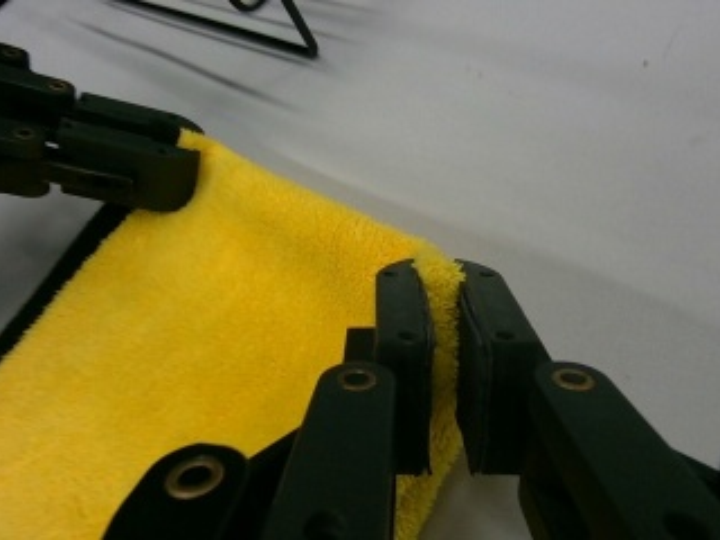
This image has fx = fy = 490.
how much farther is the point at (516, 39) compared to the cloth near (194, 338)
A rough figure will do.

My estimate is 4 cm.

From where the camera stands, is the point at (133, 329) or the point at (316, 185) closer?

The point at (133, 329), I think.

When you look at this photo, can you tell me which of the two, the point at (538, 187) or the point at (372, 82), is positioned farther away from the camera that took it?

The point at (372, 82) is deeper.

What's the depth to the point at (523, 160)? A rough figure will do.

Looks like 15 cm.

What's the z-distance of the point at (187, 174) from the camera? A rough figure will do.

Maybe 17 cm.

